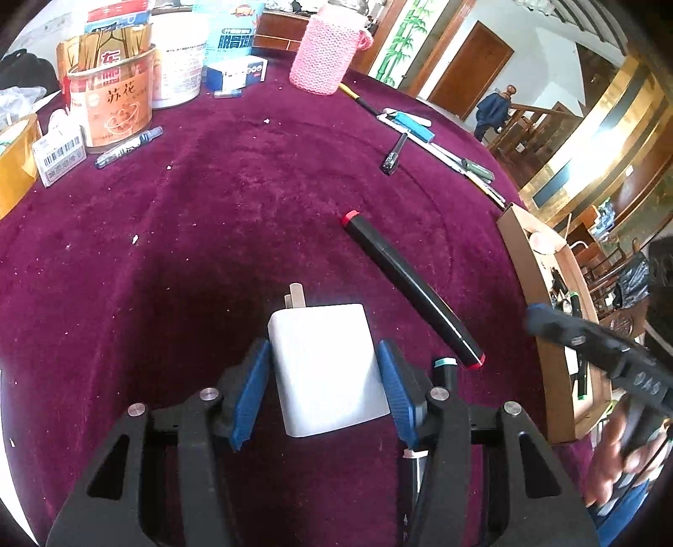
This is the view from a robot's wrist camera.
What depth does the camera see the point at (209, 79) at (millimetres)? Around 222 mm.
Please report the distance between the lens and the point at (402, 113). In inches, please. Around 13.5 in.
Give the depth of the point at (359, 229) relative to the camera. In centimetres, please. Around 17.5 cm.
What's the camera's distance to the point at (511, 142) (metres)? Around 2.396 m.
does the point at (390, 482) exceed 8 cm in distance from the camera Yes.
